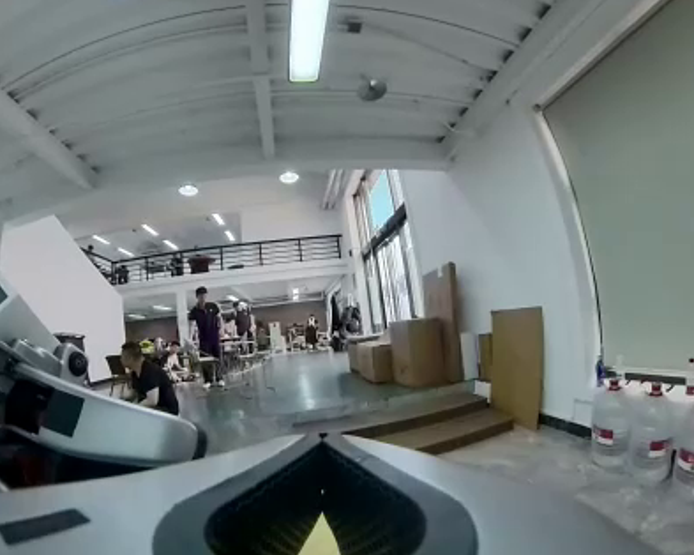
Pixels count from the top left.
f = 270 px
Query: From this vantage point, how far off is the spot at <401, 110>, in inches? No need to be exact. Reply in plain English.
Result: In this image, the depth of the spot at <401, 110> is roughly 91in.
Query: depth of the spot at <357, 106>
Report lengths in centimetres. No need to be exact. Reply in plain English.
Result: The spot at <357, 106> appears at a camera distance of 220cm.
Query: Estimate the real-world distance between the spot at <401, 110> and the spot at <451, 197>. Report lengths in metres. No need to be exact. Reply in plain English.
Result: Between the spot at <401, 110> and the spot at <451, 197>, the distance is 1.12m.
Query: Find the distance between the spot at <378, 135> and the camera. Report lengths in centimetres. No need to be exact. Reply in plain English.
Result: The spot at <378, 135> sits 265cm from the camera.
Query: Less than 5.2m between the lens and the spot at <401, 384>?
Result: yes
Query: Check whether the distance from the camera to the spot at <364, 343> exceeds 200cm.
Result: yes
